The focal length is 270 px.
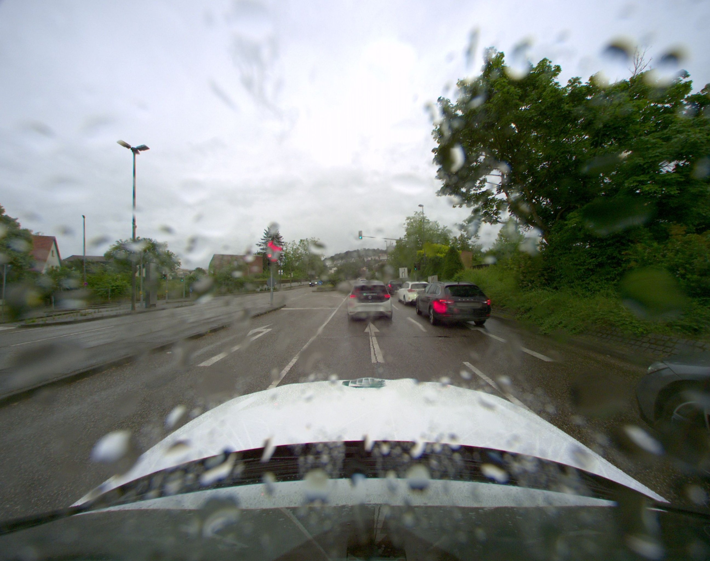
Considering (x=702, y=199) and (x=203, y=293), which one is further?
(x=203, y=293)

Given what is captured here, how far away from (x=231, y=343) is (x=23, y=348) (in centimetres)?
555

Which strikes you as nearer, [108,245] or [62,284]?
[62,284]

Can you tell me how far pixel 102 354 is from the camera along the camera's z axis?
535cm

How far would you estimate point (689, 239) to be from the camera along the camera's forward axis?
6138 mm

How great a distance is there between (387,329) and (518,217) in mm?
8091

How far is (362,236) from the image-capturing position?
29360mm

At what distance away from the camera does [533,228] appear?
478 inches

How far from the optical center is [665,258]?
6.38 meters

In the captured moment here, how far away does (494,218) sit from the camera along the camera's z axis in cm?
1497

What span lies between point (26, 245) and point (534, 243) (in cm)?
4536

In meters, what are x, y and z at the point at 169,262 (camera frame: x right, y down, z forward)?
(-49.06, -4.07, 68.25)

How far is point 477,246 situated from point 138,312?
7991cm

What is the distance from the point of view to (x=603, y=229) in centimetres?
808

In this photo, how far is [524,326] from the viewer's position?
8.46 meters

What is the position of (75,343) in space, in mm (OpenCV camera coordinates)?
(-7683, 1713, 7167)

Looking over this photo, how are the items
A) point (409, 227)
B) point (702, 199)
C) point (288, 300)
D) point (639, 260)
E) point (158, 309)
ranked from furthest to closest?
point (409, 227) > point (288, 300) > point (158, 309) > point (702, 199) > point (639, 260)

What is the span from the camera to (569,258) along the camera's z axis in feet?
29.1

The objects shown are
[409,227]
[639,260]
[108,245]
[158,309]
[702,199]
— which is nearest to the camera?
[639,260]

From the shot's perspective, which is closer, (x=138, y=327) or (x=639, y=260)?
(x=639, y=260)

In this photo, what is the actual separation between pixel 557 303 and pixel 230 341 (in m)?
9.69

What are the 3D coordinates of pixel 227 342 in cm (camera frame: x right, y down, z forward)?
(-335, 159, 672)

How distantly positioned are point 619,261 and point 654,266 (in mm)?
1518
